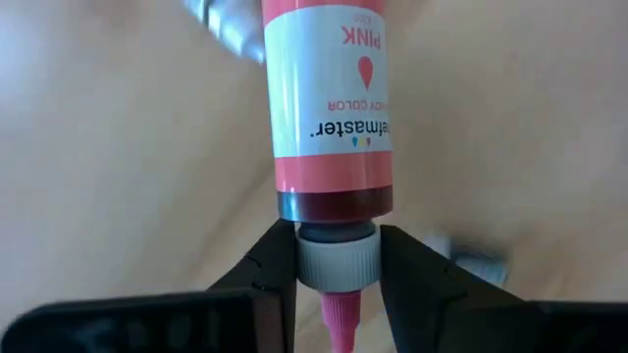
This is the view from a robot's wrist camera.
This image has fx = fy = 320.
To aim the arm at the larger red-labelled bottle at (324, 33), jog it 0.008m to the left and 0.062m up.
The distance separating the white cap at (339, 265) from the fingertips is 0.030m.
